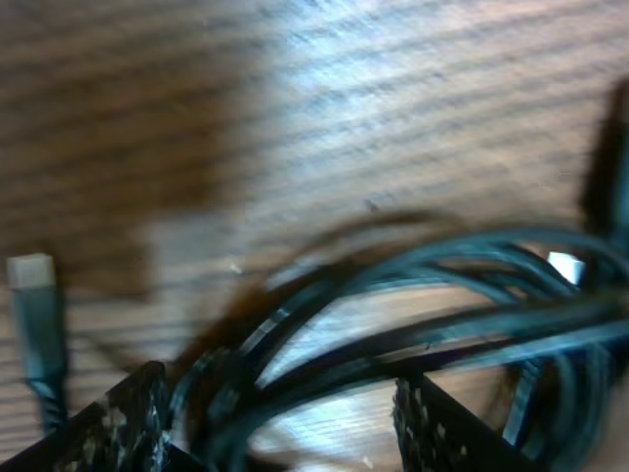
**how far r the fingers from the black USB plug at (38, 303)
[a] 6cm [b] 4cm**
a

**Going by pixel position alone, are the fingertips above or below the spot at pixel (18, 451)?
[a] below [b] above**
b

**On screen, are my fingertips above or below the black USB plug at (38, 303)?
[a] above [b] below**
b

